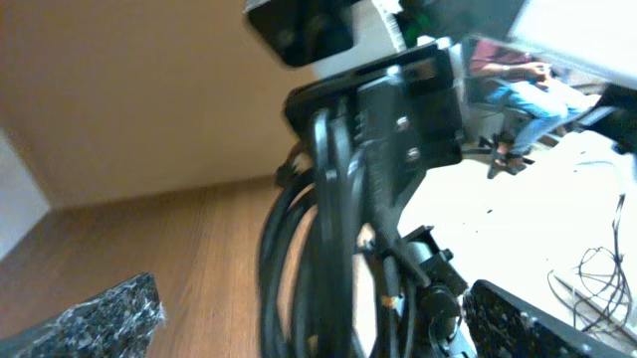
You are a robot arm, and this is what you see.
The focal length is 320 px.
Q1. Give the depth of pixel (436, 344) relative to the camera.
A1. Roughly 39.9 centimetres.

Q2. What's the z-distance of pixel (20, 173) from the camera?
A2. It's about 77.3 centimetres away.

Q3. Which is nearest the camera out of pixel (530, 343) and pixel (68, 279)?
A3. It looks like pixel (530, 343) is nearer.

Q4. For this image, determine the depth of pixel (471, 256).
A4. Around 35.6 centimetres.

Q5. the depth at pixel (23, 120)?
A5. The camera is 74.1 centimetres from pixel (23, 120).

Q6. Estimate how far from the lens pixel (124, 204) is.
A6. It's 84.2 centimetres away.

